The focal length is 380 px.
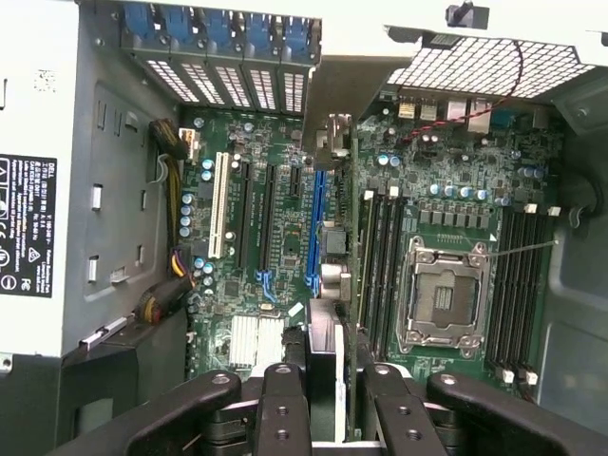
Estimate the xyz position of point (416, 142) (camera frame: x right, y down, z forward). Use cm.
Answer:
(9.6, -7.6, 31.4)

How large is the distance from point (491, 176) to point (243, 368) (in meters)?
0.27

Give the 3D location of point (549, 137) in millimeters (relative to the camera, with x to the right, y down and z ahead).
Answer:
(212, -82, 319)

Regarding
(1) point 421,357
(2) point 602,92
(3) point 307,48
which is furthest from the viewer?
(1) point 421,357

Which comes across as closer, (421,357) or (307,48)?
(307,48)

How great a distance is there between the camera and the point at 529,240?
0.32 metres

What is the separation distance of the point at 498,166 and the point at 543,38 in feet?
0.55

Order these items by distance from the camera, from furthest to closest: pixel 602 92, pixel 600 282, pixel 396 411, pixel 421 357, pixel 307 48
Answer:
1. pixel 421 357
2. pixel 600 282
3. pixel 602 92
4. pixel 307 48
5. pixel 396 411

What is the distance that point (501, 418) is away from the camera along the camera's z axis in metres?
0.09

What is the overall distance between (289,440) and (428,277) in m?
0.27

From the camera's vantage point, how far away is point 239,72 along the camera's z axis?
8.81 inches

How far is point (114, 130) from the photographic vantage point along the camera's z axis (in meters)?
0.21

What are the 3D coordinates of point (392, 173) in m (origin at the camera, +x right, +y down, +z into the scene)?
(0.076, -0.050, 0.316)

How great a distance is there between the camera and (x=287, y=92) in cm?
25.6

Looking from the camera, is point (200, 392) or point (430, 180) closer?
point (200, 392)

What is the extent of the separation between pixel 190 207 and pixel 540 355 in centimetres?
32.9

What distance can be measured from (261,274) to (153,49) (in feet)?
0.59

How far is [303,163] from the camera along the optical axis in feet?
1.03

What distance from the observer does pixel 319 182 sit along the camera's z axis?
0.31 meters

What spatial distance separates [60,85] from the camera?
16.7cm

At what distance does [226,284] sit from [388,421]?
0.25 meters

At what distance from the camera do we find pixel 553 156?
1.048ft
